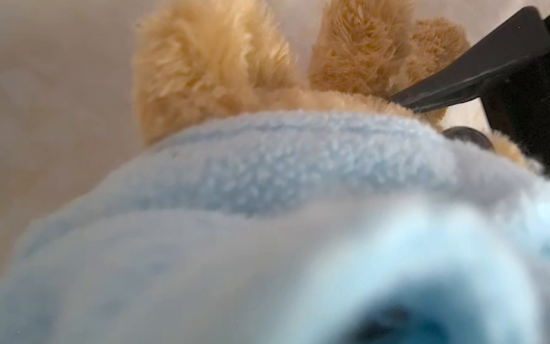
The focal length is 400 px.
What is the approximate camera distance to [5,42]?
21.8 cm

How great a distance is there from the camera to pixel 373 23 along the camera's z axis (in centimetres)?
16.4

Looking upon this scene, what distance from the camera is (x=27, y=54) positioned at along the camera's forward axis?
0.725ft

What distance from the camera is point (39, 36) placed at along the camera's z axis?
224mm

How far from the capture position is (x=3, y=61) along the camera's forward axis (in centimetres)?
21.7

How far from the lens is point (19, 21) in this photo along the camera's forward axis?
22.1 cm

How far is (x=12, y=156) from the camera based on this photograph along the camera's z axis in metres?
0.216

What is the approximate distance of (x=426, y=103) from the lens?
153 millimetres
